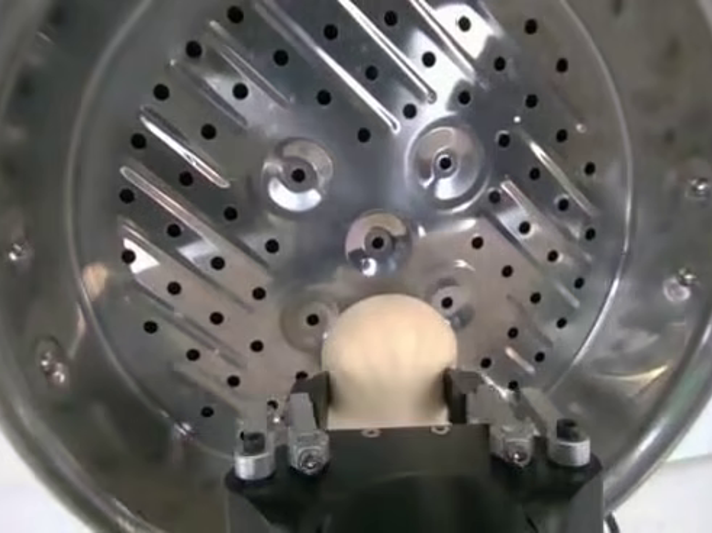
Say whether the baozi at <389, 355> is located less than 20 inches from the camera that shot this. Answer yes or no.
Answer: Yes.
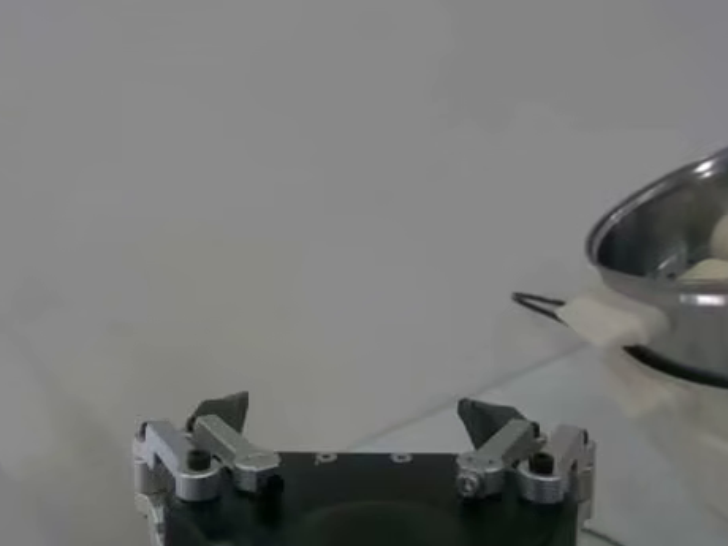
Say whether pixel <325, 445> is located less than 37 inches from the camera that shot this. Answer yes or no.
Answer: Yes.
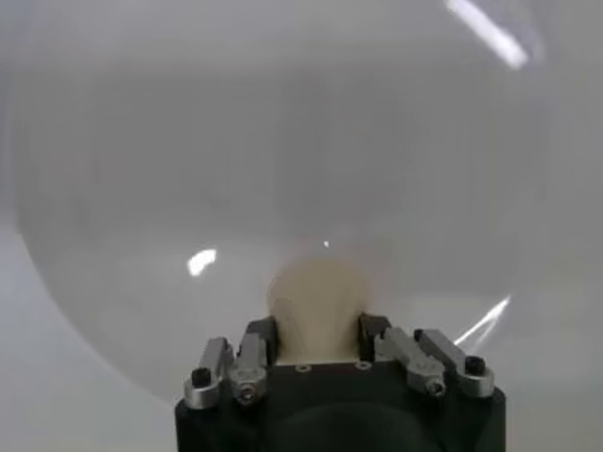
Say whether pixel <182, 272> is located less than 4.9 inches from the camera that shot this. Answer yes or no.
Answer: No.
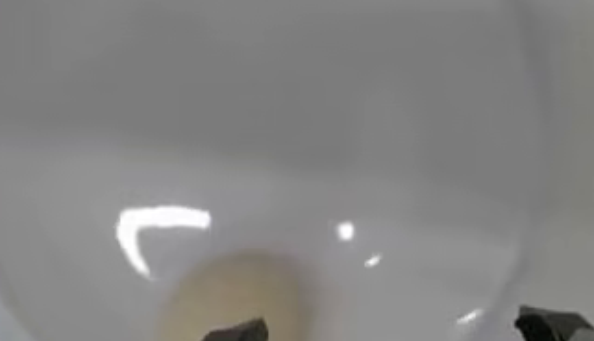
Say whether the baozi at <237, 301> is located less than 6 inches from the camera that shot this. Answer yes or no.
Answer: No.
